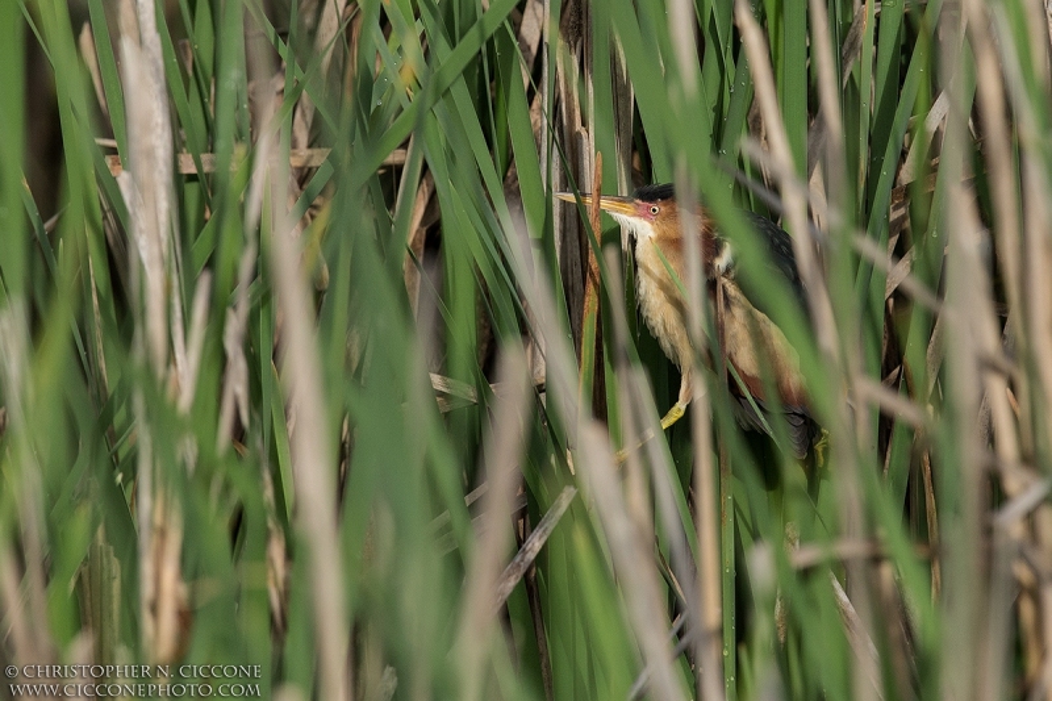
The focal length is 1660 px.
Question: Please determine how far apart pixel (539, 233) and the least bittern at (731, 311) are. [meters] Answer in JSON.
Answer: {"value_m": 0.202}

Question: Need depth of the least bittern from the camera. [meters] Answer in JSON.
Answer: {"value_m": 1.046}

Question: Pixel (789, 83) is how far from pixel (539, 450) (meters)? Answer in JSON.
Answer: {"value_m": 0.243}

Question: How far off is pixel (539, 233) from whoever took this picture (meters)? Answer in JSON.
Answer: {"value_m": 0.890}

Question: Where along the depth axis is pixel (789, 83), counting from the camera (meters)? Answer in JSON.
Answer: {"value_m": 0.896}

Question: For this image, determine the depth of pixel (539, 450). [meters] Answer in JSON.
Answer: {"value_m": 0.843}

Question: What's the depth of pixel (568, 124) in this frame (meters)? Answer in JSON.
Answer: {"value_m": 0.933}

